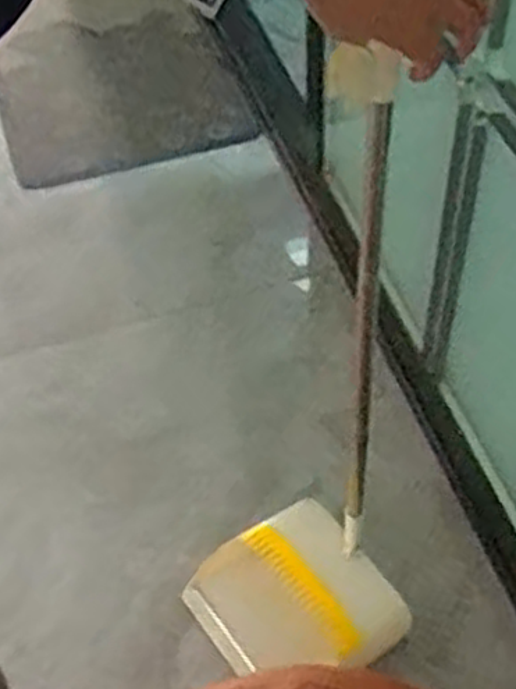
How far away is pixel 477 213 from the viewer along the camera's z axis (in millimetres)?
1117

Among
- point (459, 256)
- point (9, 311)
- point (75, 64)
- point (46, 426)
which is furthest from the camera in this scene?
point (75, 64)

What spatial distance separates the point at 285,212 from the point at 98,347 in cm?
41.2

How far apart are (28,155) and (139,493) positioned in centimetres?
72.3

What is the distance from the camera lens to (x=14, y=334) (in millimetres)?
1626

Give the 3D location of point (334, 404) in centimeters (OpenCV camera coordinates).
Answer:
(11.6, 9.1, 142.5)

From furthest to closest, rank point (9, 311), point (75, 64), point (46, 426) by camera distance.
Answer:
point (75, 64) > point (9, 311) > point (46, 426)

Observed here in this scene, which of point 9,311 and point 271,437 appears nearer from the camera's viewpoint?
point 271,437

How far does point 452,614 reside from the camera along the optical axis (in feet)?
4.188

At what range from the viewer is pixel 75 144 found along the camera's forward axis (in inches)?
72.20

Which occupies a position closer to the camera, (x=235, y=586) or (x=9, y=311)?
(x=235, y=586)

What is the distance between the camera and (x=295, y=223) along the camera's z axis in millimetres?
1709

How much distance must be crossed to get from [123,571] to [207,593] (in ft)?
0.438

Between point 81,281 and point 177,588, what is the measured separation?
0.632m

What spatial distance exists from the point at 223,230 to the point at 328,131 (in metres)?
0.264

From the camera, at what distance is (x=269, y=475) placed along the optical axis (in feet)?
4.527

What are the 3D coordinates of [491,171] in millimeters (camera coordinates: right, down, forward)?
(255, -187, 1035)

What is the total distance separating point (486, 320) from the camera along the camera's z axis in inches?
47.47

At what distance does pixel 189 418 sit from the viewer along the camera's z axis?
1.494 metres

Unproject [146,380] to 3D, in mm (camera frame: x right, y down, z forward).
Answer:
(-180, 60, 1554)

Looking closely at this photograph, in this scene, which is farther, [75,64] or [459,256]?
[75,64]

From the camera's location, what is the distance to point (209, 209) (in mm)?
1750

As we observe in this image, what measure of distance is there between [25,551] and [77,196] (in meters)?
0.706
